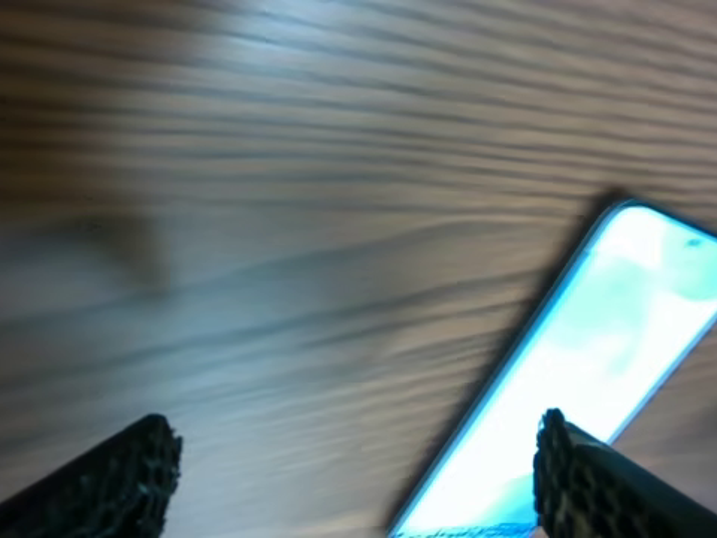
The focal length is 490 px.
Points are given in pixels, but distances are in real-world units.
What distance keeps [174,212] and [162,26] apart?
0.035m

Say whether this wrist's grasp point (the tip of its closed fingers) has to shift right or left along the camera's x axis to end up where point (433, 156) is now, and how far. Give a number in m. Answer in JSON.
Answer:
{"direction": "right", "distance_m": 0.018}

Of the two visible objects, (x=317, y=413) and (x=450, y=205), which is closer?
(x=450, y=205)

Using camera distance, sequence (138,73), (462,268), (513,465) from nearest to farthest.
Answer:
(138,73) < (462,268) < (513,465)

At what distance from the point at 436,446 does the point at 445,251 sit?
81 mm

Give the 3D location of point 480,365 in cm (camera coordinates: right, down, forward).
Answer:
(4.0, 3.1, 15.7)

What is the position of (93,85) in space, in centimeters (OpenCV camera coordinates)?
(-4.7, -3.2, 8.6)

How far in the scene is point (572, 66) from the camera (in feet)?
0.365

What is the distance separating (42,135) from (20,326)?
0.143 feet

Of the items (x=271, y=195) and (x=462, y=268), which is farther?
(x=462, y=268)

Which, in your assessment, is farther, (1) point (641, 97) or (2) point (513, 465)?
(2) point (513, 465)

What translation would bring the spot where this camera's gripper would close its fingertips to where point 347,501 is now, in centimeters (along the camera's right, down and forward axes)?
(-0.4, 5.0, 7.9)

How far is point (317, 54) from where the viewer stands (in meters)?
0.094

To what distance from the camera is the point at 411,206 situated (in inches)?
4.65

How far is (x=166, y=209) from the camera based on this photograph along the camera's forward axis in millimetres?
101

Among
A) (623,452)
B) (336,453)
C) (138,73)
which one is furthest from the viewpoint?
(623,452)

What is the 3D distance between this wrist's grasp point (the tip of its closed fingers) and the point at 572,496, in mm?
39

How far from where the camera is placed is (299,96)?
0.097 metres

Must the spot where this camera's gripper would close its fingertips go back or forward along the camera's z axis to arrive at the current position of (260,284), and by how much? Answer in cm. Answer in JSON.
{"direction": "forward", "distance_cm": 2.2}

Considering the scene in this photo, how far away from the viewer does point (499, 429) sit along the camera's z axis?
0.165 meters

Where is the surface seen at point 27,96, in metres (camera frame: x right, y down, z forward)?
(-0.057, -0.030, 0.083)

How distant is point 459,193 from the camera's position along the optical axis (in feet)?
0.395

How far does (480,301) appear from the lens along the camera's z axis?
0.142 m

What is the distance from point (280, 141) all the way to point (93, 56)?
36 millimetres

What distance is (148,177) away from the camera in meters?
0.097

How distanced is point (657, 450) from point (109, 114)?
26.4 centimetres
